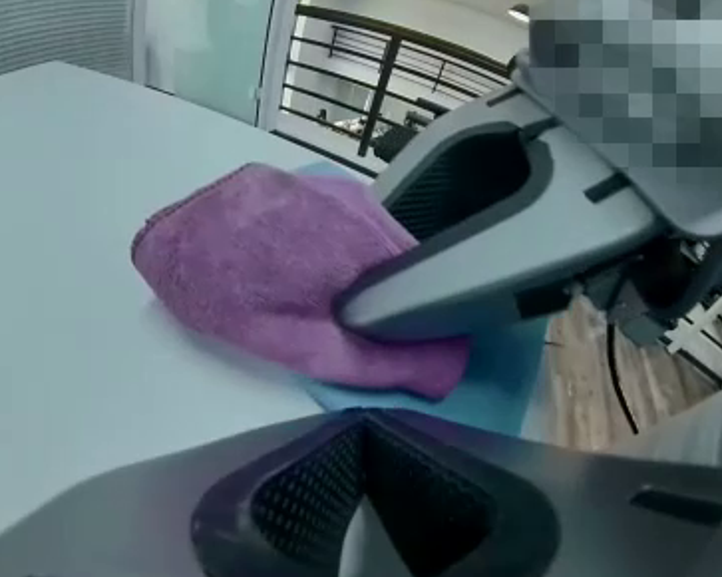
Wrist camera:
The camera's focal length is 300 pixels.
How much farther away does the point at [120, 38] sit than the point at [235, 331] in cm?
64.9
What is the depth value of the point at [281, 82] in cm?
173.7
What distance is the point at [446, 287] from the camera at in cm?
10.2
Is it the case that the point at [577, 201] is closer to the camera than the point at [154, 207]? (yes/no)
yes
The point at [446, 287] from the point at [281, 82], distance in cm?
223.0
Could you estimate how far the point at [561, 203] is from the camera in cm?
9.0
